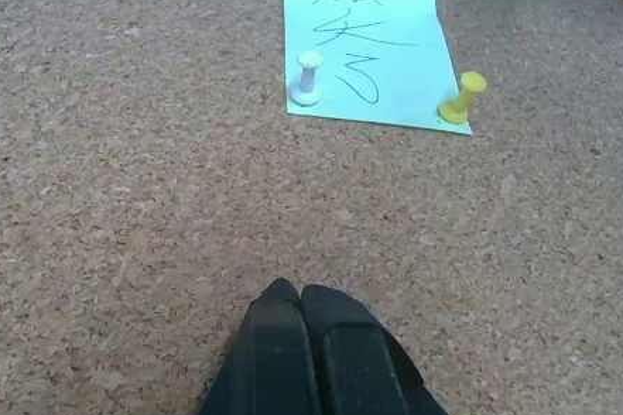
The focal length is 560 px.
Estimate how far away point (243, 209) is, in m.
0.122
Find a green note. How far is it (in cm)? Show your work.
Position in the image: (360, 10)
Edges: (285, 28), (447, 47)
Apparent span = √((447 - 285)² + (47 - 28)²) = 163 px
Real span ≈ 5.3 cm
Depth = focal length · real span / apparent span = 560 · 5.3 / 163 = 18.2 cm
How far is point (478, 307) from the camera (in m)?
0.114
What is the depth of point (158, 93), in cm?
14.2
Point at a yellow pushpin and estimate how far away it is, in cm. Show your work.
Position in the image: (455, 112)
Edges: (448, 121), (480, 73)
Apparent span = √((480 - 448)² + (121 - 73)²) = 58 px
Real span ≈ 1.5 cm
Depth = focal length · real span / apparent span = 560 · 1.5 / 58 = 14.5 cm
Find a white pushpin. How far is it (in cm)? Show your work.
Position in the image: (304, 92)
Edges: (303, 105), (310, 50)
Apparent span = √((310 - 303)² + (105 - 50)²) = 55 px
Real span ≈ 1.4 cm
Depth = focal length · real span / apparent span = 560 · 1.4 / 55 = 14.3 cm
